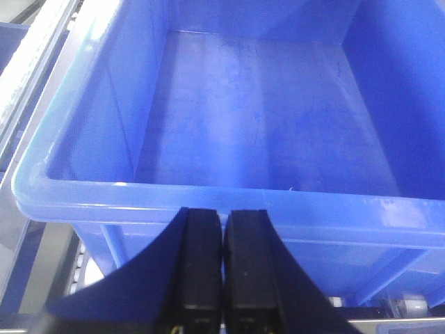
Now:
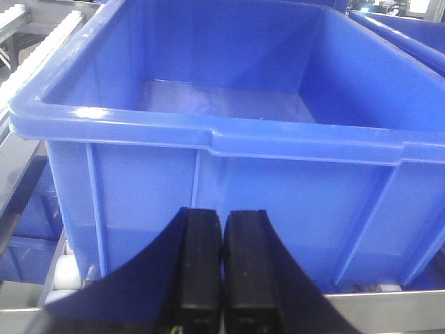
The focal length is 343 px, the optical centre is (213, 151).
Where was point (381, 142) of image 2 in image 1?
[434, 225]
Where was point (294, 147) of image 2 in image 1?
[329, 233]
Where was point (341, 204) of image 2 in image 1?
[376, 254]
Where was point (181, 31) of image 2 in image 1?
out of view
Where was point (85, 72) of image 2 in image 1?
[97, 95]
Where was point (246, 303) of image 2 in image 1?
on the gripper
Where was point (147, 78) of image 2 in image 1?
[172, 30]
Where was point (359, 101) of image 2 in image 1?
[414, 83]
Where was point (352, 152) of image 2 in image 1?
[398, 235]
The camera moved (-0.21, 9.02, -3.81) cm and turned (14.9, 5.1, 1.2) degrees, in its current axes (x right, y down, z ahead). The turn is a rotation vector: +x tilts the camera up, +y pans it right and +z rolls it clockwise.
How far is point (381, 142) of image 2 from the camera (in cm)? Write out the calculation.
Match in image 1: (434, 225)
Lens distortion: small
Corrected for the turn = (434, 225) rotated by (-14.9, -5.1, -1.2) degrees = (413, 314)
Parallax in y = 314 - 142 = 172 px
Pixels from centre = 314 - 151 = 163 px
Depth = (focal length * move down - pixels from centre * move ahead) / parallax = (343 * 9.02 - 163 * (-3.81)) / 172 = (3093.86 - (-621.03)) / 172 = 3714.89 / 172 = 21.6 cm
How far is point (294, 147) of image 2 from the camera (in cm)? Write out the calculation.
Match in image 1: (329, 233)
Lens distortion: small
Corrected for the turn = (329, 233) rotated by (-14.9, -5.1, -1.2) degrees = (308, 330)
Parallax in y = 330 - 147 = 183 px
Pixels from centre = 330 - 151 = 179 px
Depth = (focal length * move down - pixels from centre * move ahead) / parallax = (343 * 9.02 - 179 * (-3.81)) / 183 = (3093.86 - (-681.99)) / 183 = 3775.85 / 183 = 20.6 cm
